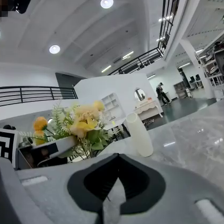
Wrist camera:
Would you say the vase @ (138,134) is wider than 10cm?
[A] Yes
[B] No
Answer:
B
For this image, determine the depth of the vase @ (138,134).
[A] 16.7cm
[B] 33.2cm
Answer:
B
